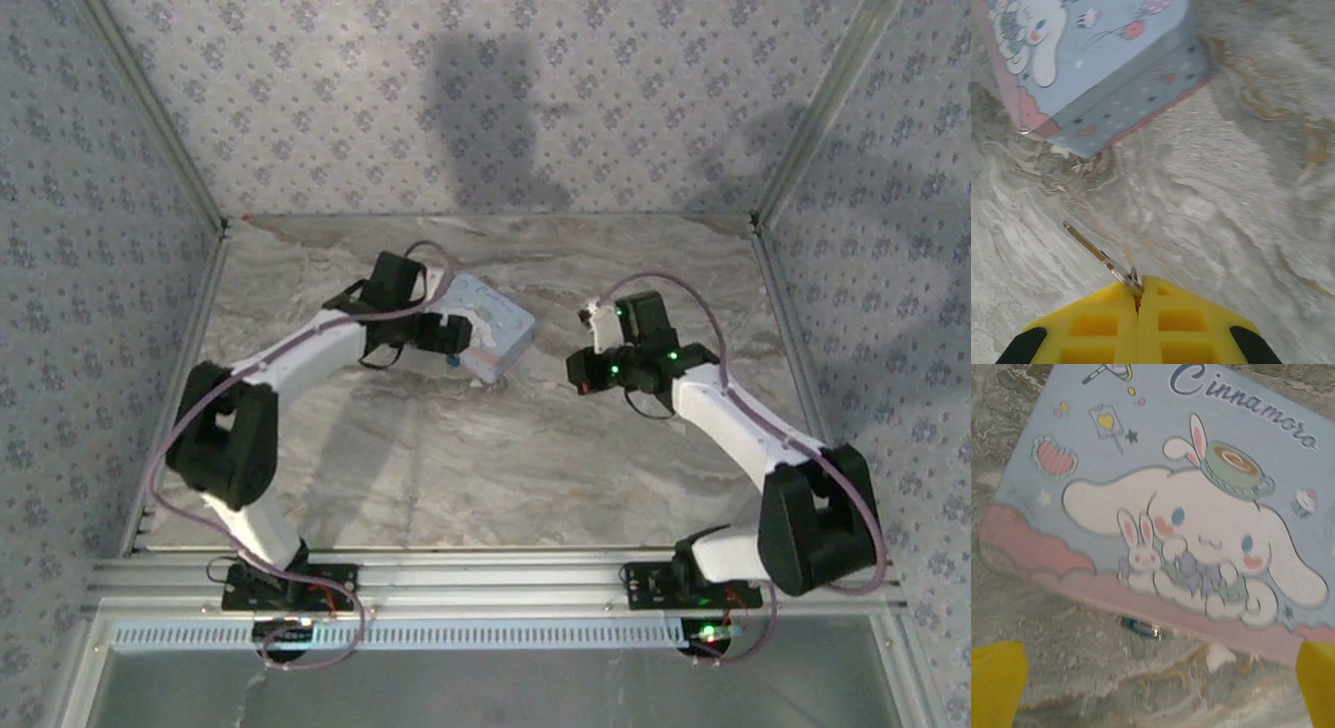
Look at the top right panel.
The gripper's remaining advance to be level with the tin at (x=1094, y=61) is 11.4 cm.
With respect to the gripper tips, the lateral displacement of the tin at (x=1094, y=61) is 2.4 cm left.
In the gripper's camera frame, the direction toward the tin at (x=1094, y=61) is up.
